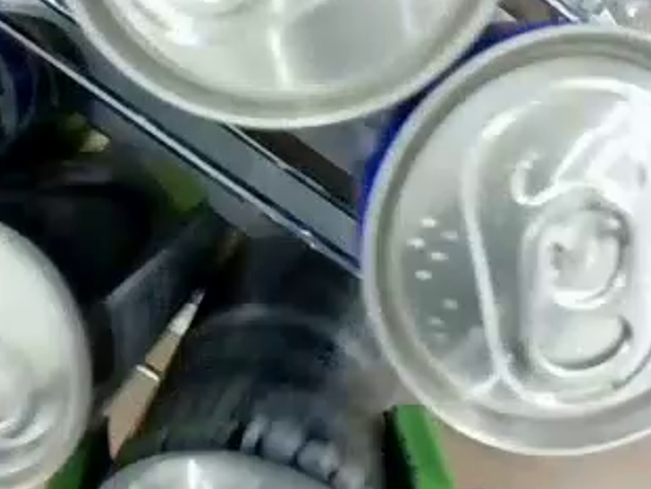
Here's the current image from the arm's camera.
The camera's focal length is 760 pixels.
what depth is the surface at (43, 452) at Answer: 10.8 centimetres.
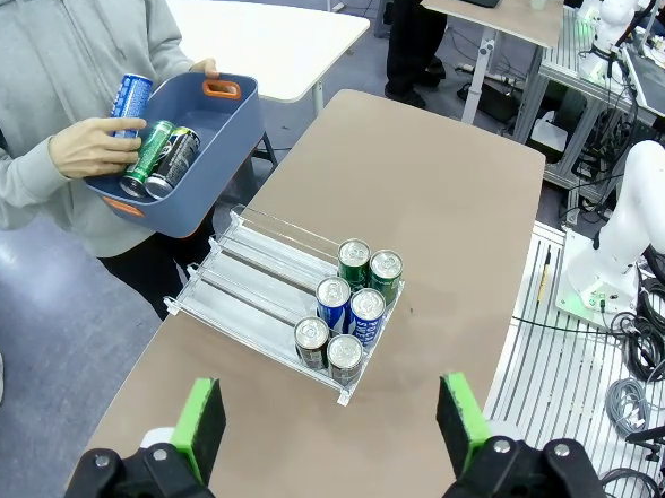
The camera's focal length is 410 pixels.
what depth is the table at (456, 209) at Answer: 86.2 centimetres.
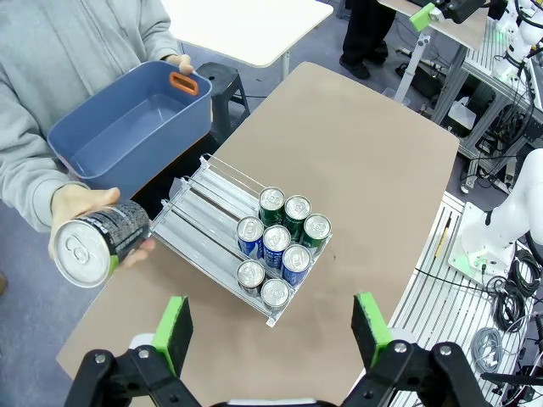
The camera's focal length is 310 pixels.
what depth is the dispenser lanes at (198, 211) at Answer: 72.6 centimetres.
